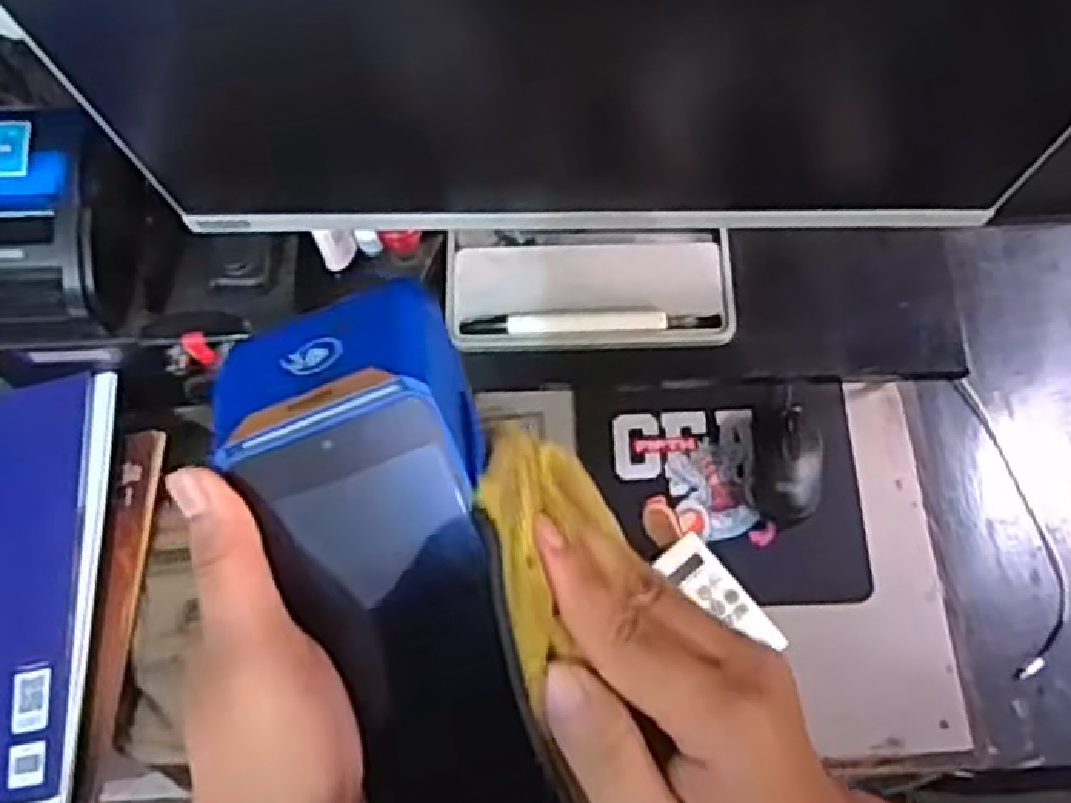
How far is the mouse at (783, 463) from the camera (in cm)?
82.0
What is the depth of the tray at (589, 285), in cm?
75.5
